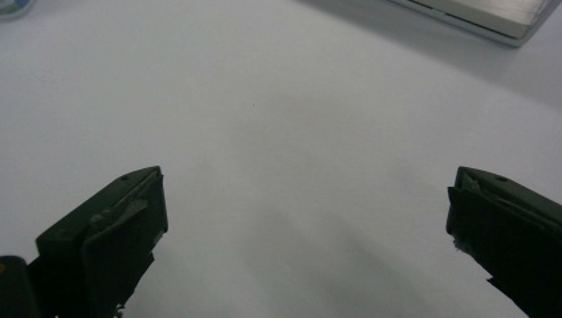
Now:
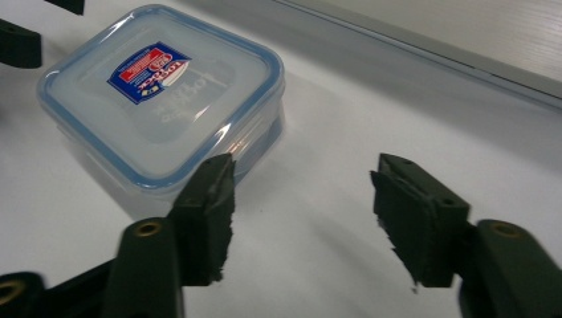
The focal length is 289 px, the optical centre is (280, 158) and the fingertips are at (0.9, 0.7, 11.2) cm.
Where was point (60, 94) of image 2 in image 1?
out of view
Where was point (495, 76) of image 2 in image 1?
[448, 15]
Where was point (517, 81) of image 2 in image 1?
[467, 19]
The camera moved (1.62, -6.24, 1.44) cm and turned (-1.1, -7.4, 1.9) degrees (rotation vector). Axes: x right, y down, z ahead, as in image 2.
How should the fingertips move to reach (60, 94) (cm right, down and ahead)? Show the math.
Same point in image 1: out of view, so can't triangulate
Estimated depth ≈ 15.3 cm
Right of the camera ≈ -11.8 cm
Down from the camera ≈ -3.4 cm
From the fingertips = (right, down, depth) - fingertips = (-11.8, -3.4, 15.3) - (0.9, 0.7, 11.2) = (-12.7, -4.1, 4.1) cm
Between the fingers? no
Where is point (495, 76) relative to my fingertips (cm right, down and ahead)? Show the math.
Same point in image 1: (448, 15)
Lens distortion: small
With the camera's turn undone = (448, 15) rotated by (1.1, 7.4, -1.9) degrees = (499, -12)
Parallax in y = -12 - 76 = -88 px
Pixels from centre = -12 - 158 = -170 px
Depth = (focal length · move down - pixels from centre · move ahead) / parallax = (289 · (-6.24) - (-170) · 1.44) / (-88) = (-1803.36 - (-244.8)) / (-88) = -1558.56 / (-88) = 17.7 cm
Right of the camera ≈ 13.3 cm
Down from the camera ≈ -5.1 cm
From the fingertips = (right, down, depth) - fingertips = (13.3, -5.1, 17.7) - (0.9, 0.7, 11.2) = (12.4, -5.8, 6.5) cm
Between the fingers? no
